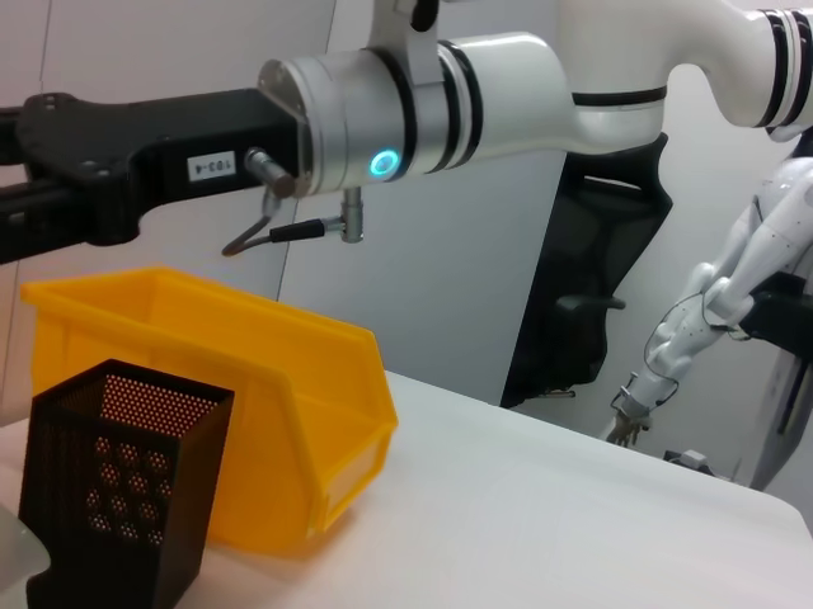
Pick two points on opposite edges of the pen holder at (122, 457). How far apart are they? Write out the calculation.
True size ≈ 9.4 cm
Edge pixels: (24, 477), (211, 505)
Size in the image = √((211 - 24)² + (505 - 477)²) = 189 px
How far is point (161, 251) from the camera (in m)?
0.694
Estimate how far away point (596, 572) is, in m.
0.536
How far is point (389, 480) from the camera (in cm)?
60.3
